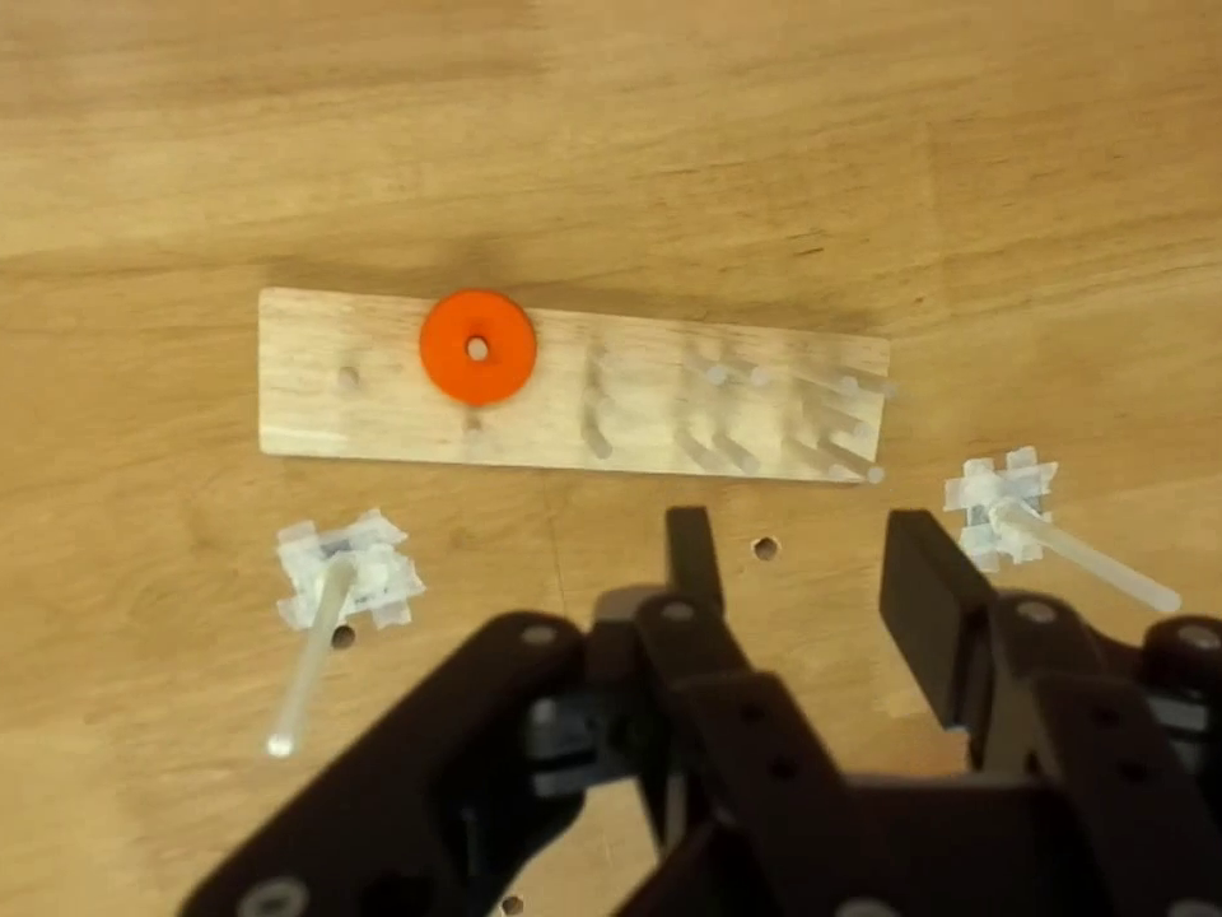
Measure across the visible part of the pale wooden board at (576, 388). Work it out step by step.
Physical span ≈ 21.5 cm
Edge pixels: (257, 370), (885, 406)
Span in pixels = √((885 − 257)² + (406 − 370)²) = 629 px
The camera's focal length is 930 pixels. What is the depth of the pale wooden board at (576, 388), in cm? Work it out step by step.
Depth = focal length × physical span / span in pixels = 930 × 21.5 / 629 = 31.8 cm
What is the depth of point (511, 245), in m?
0.31
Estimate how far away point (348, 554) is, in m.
0.32
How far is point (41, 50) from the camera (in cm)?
27.5
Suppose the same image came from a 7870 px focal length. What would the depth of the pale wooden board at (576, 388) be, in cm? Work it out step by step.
Depth = focal length × physical span / span in pixels = 7870 × 21.5 / 629 = 269.0 cm
